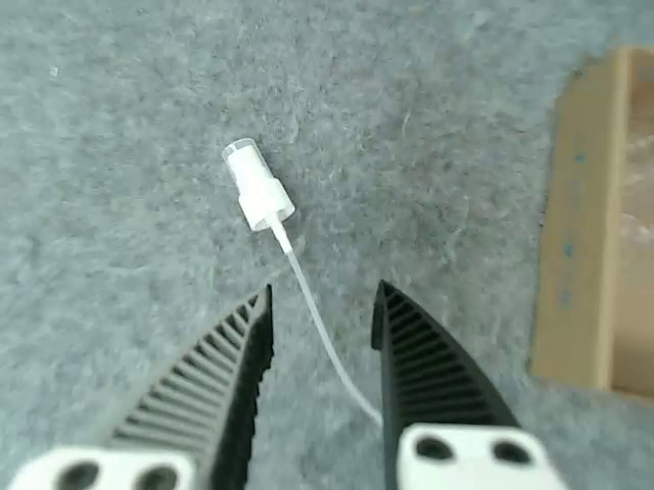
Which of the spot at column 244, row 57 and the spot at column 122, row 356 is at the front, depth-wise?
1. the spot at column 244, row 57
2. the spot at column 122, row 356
2
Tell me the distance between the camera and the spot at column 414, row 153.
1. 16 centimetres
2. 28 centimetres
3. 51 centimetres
2
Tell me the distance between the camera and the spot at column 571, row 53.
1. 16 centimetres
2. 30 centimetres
2
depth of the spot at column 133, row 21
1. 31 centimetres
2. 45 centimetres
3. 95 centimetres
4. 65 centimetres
1
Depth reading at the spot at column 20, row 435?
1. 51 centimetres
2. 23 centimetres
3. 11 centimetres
2
